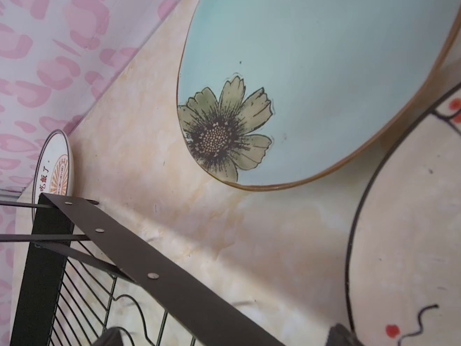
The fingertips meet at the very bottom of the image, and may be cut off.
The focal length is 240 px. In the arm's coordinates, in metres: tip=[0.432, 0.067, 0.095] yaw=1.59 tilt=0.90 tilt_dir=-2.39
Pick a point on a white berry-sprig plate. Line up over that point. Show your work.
White berry-sprig plate: pixel (451, 250)
Spot straight below the gripper: (299, 301)
Error right in the image: about 0.078 m
Error up in the image: about 0.033 m
Image right, in the arm's axes = (cos(yaw), sin(yaw)) = (cos(1.59), sin(1.59)) = (-0.019, 1.000)
Image up, in the arm's axes = (-sin(yaw), cos(yaw)) = (-1.000, -0.019)
Move = error right * image right + error up * image up = 0.078 * (-0.019, 1.000) + 0.033 * (-1.000, -0.019) = (-0.034, 0.077) m
Target = tip + move = (0.432, 0.067) + (-0.034, 0.077) = (0.398, 0.144) m
Distance to move = sqrt((-0.034)^2 + 0.077^2) = 0.084 m
Lined up already (within 0.02 m)? 0.084 >= 0.02, so no
